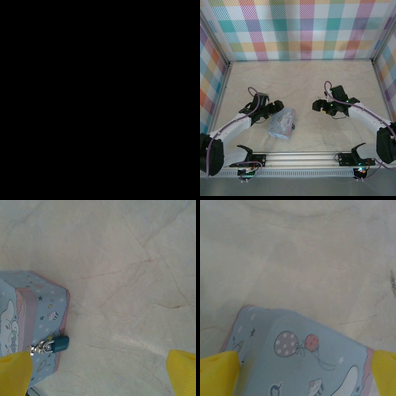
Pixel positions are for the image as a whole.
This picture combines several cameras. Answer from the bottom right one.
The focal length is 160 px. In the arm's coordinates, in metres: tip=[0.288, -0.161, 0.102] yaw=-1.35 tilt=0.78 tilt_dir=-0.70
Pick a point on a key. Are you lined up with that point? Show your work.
Key: pixel (394, 283)
Going straight down, the gripper lands at: (296, 355)
Gap right in the image ≈ 0.300 m
Gap up in the image ≈ 0.062 m
Image right, in the arm's axes = (cos(yaw), sin(yaw)) = (cos(-1.35), sin(-1.35)) = (0.219, -0.976)
Image up, in the arm's axes = (-sin(yaw), cos(yaw)) = (0.976, 0.219)
Move = gap right · image right + gap up · image up = 0.300 · (0.219, -0.976) + 0.062 · (0.976, 0.219) = (0.126, -0.279) m
Goal = tip + move = (0.288, -0.161) + (0.126, -0.279) = (0.414, -0.440) m
Distance to move = √(0.126² + (-0.279)²) = 0.306 m
Lined up (within 0.02 m)? 0.306 ≥ 0.02, so no
